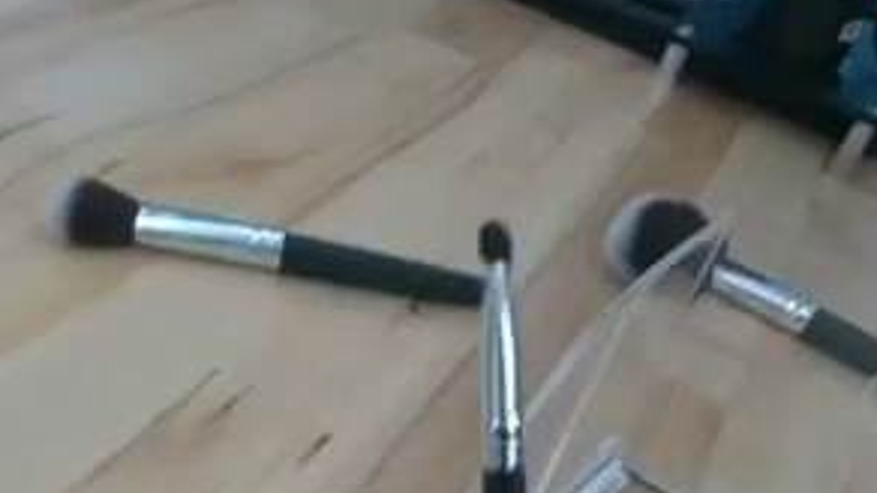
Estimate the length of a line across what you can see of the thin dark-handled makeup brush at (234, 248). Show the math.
Actual size ≈ 13.5 cm
Opposite edges: (54, 203), (459, 306)
Size in pixels = √((459 − 54)² + (306 − 203)²) = 418 px
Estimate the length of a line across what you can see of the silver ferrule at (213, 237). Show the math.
Actual size ≈ 4.6 cm
Opposite edges: (135, 223), (279, 249)
Size in pixels = √((279 − 135)² + (249 − 223)²) = 146 px
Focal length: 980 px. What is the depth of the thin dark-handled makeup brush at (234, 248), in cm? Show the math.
Depth = focal length × actual size / size in pixels = 980 × 13.5 / 418 = 31.7 cm
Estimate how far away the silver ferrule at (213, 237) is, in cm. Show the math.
Depth = focal length × actual size / size in pixels = 980 × 4.6 / 146 = 30.9 cm
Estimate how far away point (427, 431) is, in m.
0.28
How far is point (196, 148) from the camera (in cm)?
36.8
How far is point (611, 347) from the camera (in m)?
0.33
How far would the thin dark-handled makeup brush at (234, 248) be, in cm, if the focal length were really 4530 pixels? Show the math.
Depth = focal length × actual size / size in pixels = 4530 × 13.5 / 418 = 146.3 cm
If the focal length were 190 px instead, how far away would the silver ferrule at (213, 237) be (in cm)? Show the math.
Depth = focal length × actual size / size in pixels = 190 × 4.6 / 146 = 6.0 cm
